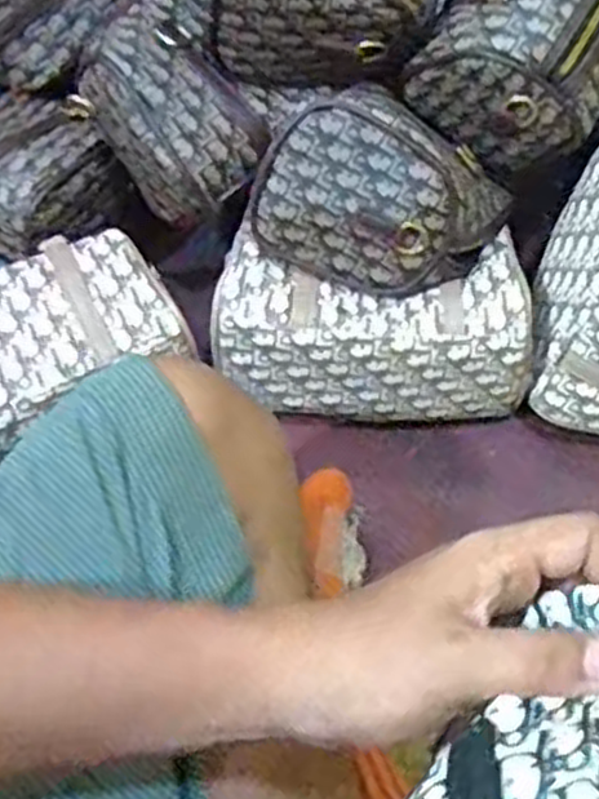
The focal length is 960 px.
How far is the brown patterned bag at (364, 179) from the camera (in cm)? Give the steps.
Edge pixels: (276, 133), (459, 271)
Real size ≈ 15.7 cm
Size in the image = √((459 - 276)² + (271 - 133)²) = 229 px
Depth = focal length · real size / size in the image = 960 · 15.7 / 229 = 65.8 cm
